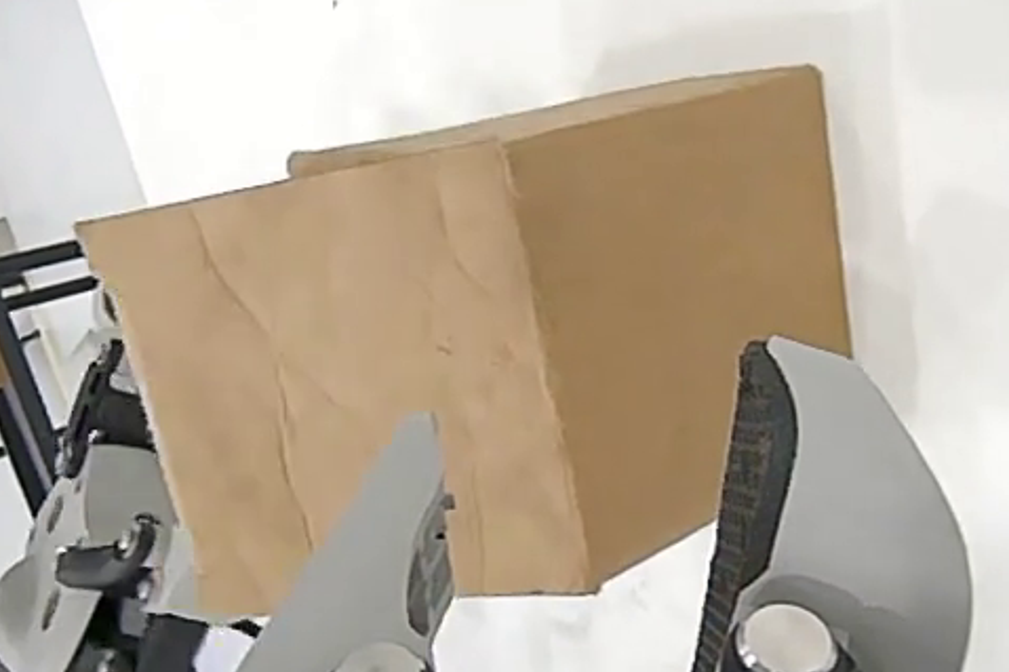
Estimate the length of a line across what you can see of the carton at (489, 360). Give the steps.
True size: about 7.9 cm
Edges: (445, 132), (535, 595)
Size in pixels = sqrt((535 - 445)^2 + (595 - 132)^2) = 472 px
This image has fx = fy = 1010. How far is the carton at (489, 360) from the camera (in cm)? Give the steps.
Distance = focal length * true size / size in pixels = 1010 * 7.9 / 472 = 16.9 cm
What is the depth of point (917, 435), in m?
0.211
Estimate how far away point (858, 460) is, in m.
0.103
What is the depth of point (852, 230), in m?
0.207
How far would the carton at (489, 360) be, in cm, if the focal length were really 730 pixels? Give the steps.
Distance = focal length * true size / size in pixels = 730 * 7.9 / 472 = 12.2 cm
